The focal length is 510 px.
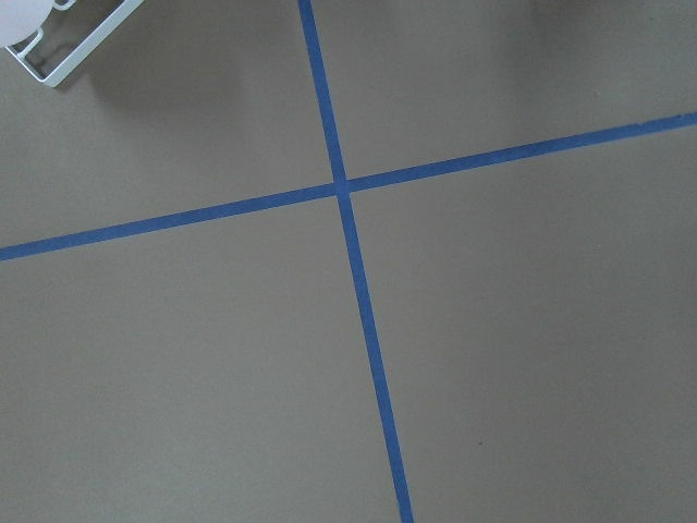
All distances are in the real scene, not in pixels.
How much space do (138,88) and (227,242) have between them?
0.436ft

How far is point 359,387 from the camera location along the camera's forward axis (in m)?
0.392

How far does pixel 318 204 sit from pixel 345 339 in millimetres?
106

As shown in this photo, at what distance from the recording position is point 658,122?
383 millimetres

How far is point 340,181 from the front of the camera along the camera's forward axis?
0.385m

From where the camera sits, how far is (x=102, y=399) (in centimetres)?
39.3

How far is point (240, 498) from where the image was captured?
39.6cm

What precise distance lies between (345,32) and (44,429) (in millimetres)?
384

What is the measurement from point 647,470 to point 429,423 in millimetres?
174

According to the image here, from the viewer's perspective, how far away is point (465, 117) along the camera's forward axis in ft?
1.256

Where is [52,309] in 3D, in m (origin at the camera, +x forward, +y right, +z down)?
(0.390, -0.228, 0.035)

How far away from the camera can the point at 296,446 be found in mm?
394

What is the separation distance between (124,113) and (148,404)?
223 millimetres

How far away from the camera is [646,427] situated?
1.286 ft

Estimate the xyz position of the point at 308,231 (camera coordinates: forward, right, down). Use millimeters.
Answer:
(387, -31, -25)

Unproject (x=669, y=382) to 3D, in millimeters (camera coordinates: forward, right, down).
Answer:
(390, 248, 92)

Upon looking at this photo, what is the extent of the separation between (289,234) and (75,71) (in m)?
0.202

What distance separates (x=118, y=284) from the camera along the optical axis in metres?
0.389
